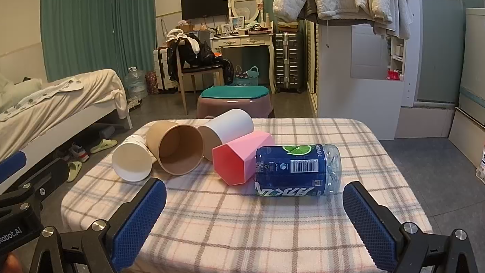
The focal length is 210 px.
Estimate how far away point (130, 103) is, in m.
2.35
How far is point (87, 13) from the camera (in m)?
2.30
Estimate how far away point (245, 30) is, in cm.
240.2
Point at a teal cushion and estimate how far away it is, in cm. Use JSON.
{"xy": [218, 92], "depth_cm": 95.9}
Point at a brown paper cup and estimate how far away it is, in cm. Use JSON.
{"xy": [176, 145], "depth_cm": 40.1}
